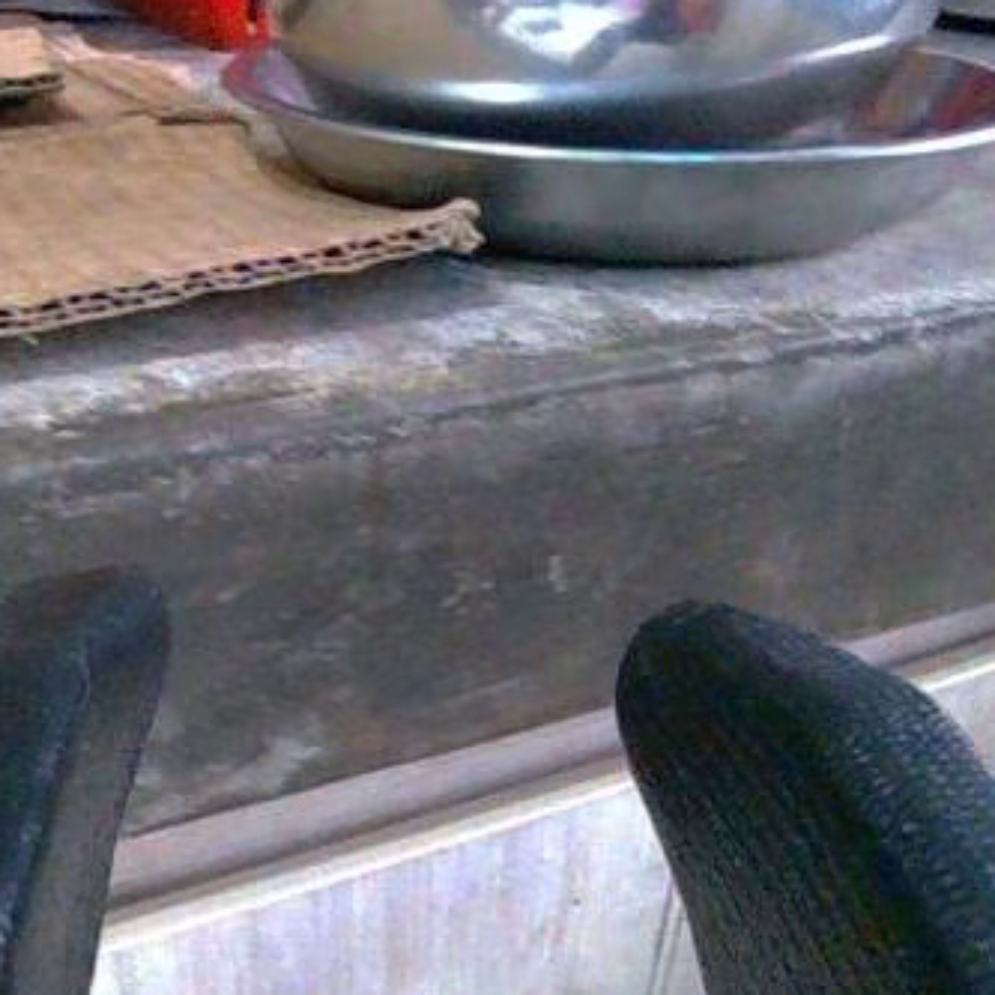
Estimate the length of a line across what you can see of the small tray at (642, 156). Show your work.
Actual size ≈ 12.9 cm
Edge pixels: (297, 156), (972, 156)
Size in the image = 972 − 297 = 675 px
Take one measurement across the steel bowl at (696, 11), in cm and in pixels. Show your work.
Actual size ≈ 12.8 cm
Edge pixels: (263, 2), (932, 17)
Size in the image = √((932 − 263)² + (17 − 2)²) = 669 px
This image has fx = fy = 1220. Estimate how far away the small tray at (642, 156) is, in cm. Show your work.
Distance from the camera = focal length × actual size ÷ size in the image = 1220 × 12.9 ÷ 675 = 23.3 cm
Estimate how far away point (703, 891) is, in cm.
8.7
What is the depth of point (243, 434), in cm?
17.9
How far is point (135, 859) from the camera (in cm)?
21.0
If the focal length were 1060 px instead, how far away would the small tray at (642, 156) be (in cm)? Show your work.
Distance from the camera = focal length × actual size ÷ size in the image = 1060 × 12.9 ÷ 675 = 20.3 cm
